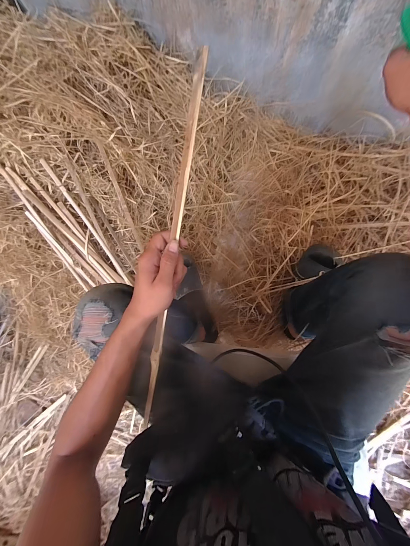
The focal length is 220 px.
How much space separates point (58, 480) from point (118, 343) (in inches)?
7.15

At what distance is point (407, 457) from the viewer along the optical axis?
0.708 m

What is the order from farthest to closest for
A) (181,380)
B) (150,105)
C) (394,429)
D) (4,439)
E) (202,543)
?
(4,439)
(394,429)
(150,105)
(181,380)
(202,543)

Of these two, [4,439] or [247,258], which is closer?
[247,258]

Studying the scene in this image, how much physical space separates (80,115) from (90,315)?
19.81 inches

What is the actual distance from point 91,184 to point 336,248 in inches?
29.30

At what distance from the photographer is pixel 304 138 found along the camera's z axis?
0.798 meters

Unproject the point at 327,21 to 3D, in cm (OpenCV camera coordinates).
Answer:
(26.4, -54.1, 48.1)

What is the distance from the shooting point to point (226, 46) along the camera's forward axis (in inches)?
24.04

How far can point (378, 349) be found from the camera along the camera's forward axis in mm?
299

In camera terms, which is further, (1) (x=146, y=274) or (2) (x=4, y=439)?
(2) (x=4, y=439)

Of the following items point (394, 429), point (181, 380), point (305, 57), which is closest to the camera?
point (181, 380)

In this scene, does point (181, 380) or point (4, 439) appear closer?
point (181, 380)

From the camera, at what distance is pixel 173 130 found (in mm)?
685

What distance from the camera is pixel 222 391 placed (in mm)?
467

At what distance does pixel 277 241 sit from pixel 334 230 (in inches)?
6.81

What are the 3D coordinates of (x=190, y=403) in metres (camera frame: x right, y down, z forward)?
(-0.029, 0.260, 0.445)

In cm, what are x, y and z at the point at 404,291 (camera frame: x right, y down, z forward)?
(25.8, 2.4, 28.9)

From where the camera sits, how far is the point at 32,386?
0.903 m

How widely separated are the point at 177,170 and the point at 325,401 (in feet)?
2.355

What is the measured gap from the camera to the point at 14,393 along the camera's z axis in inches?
35.70

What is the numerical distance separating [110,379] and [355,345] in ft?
1.184

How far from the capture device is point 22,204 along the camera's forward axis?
0.616m
